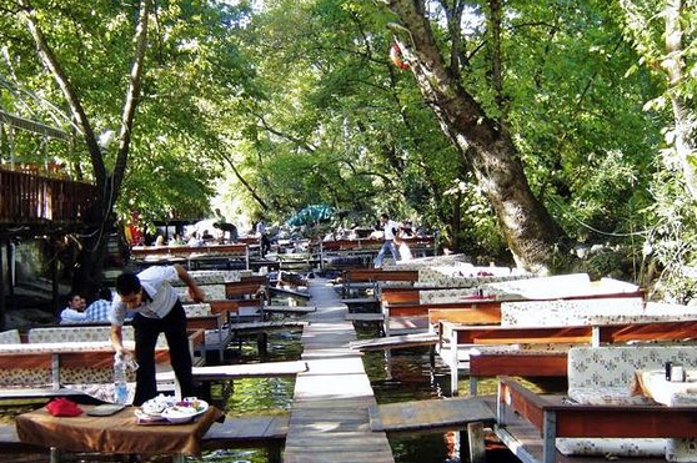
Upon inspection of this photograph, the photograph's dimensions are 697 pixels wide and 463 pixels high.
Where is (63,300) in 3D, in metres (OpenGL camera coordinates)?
(-7.86, -1.89, -23.88)

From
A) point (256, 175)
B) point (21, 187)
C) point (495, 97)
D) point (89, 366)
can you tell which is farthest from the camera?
point (256, 175)

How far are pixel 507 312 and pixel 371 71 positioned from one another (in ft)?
60.5

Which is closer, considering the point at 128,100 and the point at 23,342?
the point at 23,342

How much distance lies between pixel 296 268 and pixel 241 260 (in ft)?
20.8

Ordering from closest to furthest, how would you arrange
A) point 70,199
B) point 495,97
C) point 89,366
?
point 89,366
point 495,97
point 70,199

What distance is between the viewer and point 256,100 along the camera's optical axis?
28.2m

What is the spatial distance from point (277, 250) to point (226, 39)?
18762mm

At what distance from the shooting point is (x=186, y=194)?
2849 cm

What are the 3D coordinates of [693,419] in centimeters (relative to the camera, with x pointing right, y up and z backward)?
(221, -121, -565)

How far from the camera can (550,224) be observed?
47.2 ft

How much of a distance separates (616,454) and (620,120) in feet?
48.2

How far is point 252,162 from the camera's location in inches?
1916

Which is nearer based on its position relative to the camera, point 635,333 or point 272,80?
point 635,333

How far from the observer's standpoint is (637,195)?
17.3 m

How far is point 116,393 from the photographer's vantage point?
8626 mm

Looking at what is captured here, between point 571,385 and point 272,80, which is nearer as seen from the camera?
point 571,385

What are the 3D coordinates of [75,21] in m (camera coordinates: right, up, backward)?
(-7.06, 5.43, -22.41)

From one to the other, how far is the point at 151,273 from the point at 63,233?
1609cm

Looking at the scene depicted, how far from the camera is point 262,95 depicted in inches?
1058

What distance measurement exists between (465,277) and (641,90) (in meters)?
12.1

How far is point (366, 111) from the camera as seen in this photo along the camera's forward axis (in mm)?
27516

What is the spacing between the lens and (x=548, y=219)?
14.5m
